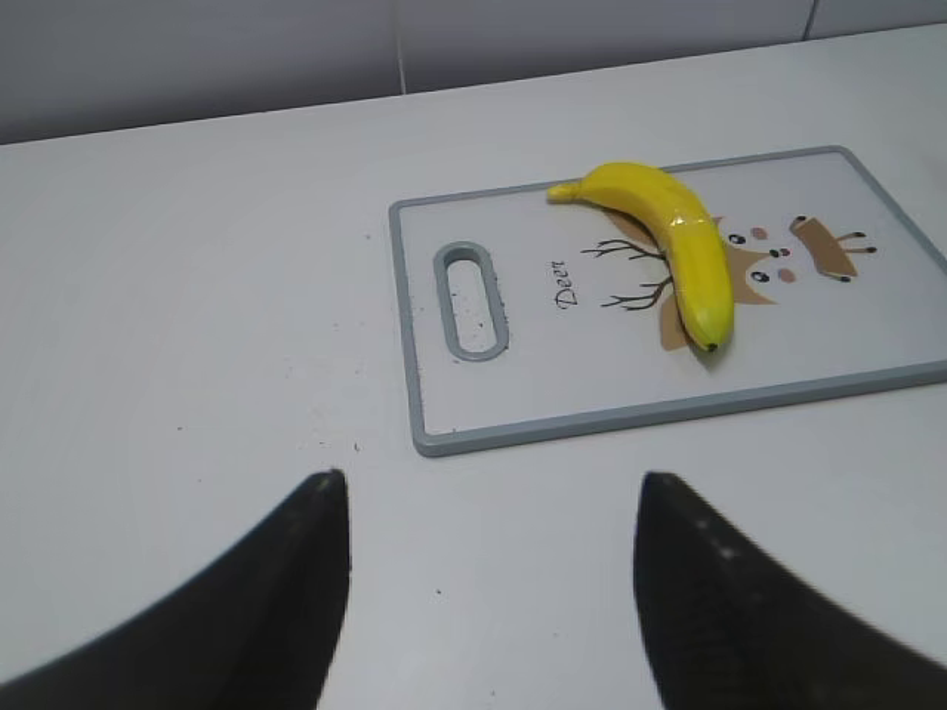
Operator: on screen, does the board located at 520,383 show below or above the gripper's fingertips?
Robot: In the camera image, the board located at 520,383 is above the gripper's fingertips.
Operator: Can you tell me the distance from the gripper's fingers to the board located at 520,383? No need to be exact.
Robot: About 13 inches straight-line.
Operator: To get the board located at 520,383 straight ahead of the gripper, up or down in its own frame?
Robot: Shift down.
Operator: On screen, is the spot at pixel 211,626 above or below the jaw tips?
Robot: The spot at pixel 211,626 appears below the jaw tips in the picture.
